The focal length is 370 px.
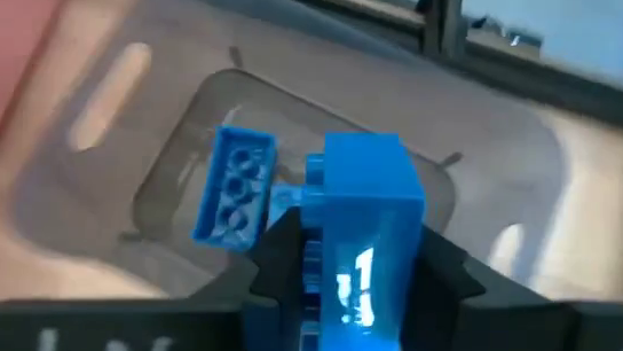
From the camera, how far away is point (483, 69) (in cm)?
18.8

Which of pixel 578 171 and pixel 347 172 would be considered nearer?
pixel 347 172

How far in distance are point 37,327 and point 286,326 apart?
4.4 cm

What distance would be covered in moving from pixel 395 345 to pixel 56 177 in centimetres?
22.3

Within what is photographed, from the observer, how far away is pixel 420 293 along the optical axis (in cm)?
7.4

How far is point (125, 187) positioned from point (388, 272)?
0.620 ft

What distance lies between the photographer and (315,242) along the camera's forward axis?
3.44 inches

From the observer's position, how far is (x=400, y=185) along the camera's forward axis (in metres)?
0.079

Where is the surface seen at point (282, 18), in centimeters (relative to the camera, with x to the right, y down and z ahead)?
(-1.7, -8.9, 20.7)

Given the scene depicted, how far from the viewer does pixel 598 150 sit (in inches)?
8.16

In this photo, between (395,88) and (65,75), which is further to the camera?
(65,75)

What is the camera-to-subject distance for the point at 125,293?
0.686 ft

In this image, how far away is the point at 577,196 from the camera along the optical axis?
0.204m

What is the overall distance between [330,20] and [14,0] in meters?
0.170

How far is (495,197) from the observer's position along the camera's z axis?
0.655 feet

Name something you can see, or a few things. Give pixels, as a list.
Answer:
- blue block (236,187)

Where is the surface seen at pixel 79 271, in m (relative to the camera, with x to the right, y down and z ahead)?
(-0.134, 0.055, 0.211)

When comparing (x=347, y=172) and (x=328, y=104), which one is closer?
(x=347, y=172)
